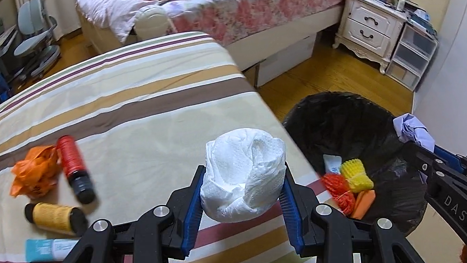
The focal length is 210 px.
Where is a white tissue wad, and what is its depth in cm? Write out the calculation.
Location: (243, 180)
Endpoints: (206, 171), (283, 181)
Size in the image = √((283 - 206)² + (181 - 171)²) = 78 px
Real size ≈ 3.8 cm
Distance from the camera = focal length × real size / size in the image = 210 × 3.8 / 78 = 10.2 cm
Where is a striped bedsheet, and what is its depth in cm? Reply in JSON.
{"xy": [142, 109], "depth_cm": 21.0}
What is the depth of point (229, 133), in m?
0.11
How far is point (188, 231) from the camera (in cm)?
7.3
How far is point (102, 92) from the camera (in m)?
0.23
